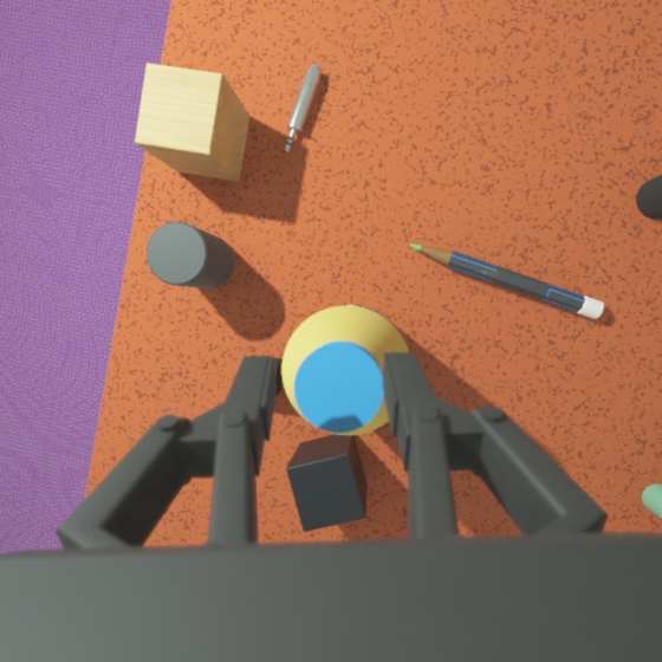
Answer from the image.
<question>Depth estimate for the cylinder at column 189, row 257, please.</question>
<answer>~247 millimeters</answer>
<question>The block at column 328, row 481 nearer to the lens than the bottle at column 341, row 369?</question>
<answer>no</answer>
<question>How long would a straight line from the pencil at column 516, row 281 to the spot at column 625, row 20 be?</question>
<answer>~162 millimeters</answer>
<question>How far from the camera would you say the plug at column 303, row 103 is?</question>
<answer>~277 millimeters</answer>
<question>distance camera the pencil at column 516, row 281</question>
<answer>~270 millimeters</answer>
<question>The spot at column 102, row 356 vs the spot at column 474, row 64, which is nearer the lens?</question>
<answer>the spot at column 474, row 64</answer>
